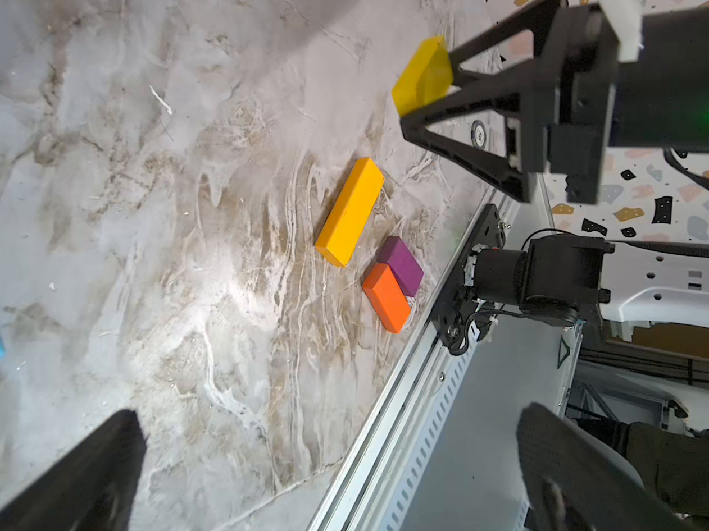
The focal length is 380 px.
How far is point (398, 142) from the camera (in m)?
0.39
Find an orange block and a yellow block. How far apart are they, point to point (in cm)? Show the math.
Orange block: at (380, 285), depth ≈ 34.8 cm
Yellow block: at (354, 206), depth ≈ 32.0 cm
Difference in the image plane ≈ 7.3 cm
Depth difference = 34.8 - 32.0 = 2.8 cm
Total distance = sqrt(difference in the image plane^2 + depth difference^2) = sqrt(7.3^2 + 2.8^2) = 7.8 cm
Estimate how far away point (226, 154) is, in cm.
25.3
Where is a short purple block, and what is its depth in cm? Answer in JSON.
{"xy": [395, 255], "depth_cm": 36.3}
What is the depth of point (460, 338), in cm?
45.5
